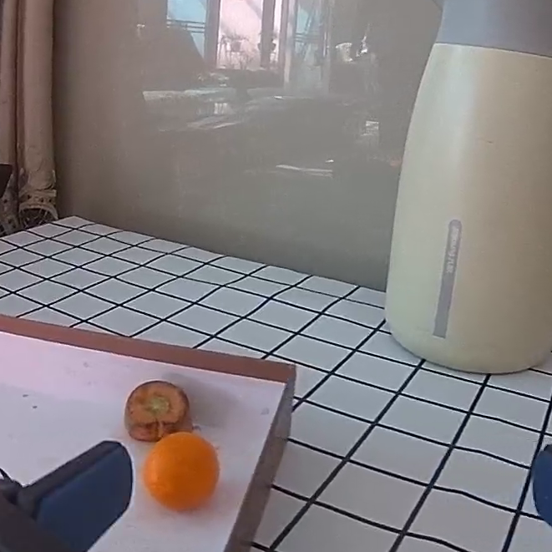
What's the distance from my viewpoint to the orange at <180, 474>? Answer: I'd say 260 mm.
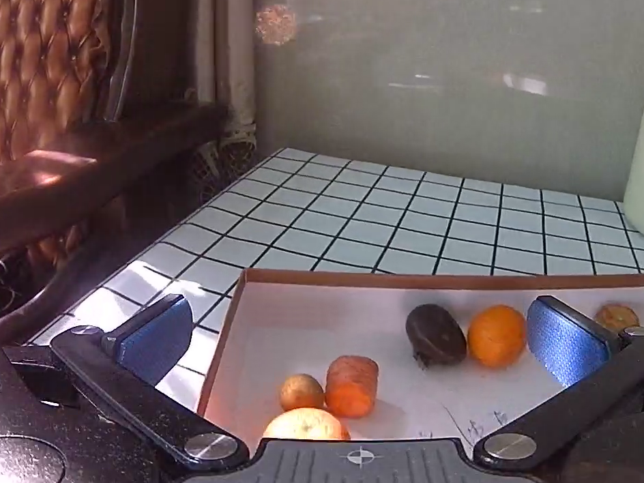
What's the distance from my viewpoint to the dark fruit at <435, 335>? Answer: I'd say 298 mm.
